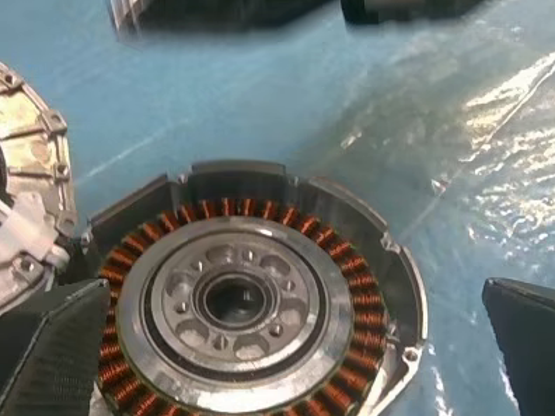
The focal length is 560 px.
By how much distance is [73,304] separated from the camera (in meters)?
0.083

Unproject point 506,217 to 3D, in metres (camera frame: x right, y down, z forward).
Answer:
(0.083, 0.004, 0.206)

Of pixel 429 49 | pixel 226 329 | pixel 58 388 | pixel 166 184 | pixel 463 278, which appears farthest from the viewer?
pixel 429 49

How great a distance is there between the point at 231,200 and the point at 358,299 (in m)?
0.047

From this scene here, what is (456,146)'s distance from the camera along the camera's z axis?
0.234 meters

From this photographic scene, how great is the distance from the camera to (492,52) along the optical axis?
0.284 meters

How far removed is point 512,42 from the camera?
11.45 inches

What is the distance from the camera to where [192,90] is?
25.0 cm

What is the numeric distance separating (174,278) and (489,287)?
75 mm

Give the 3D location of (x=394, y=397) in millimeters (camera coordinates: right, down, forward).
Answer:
(26, 42, 122)

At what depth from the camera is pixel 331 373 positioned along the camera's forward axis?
0.127m

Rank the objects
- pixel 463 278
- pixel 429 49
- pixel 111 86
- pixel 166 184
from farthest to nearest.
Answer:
1. pixel 429 49
2. pixel 111 86
3. pixel 463 278
4. pixel 166 184

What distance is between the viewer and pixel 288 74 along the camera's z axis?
26.2 centimetres

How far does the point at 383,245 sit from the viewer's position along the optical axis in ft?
0.489

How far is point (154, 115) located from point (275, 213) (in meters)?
0.103

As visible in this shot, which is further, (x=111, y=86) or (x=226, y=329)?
(x=111, y=86)

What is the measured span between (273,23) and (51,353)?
0.100 metres

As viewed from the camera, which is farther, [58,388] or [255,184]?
[255,184]

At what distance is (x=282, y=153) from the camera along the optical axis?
8.82 inches

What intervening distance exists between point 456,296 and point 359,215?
0.051 m

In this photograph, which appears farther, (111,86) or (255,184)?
(111,86)

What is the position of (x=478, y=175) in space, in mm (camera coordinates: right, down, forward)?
(78, -12, 221)
